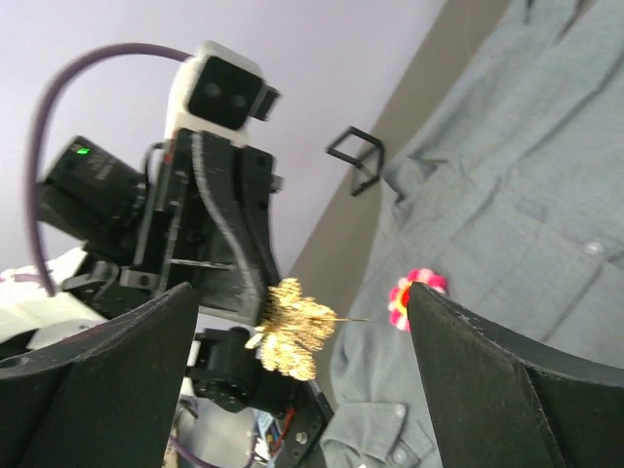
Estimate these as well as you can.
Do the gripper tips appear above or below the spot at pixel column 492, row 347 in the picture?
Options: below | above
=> above
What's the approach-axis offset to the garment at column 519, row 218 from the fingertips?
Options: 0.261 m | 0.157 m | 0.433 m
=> 0.157 m
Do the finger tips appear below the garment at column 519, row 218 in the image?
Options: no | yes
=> yes
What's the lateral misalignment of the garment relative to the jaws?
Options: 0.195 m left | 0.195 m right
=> 0.195 m right
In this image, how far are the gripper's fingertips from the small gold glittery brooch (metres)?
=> 0.016 m.
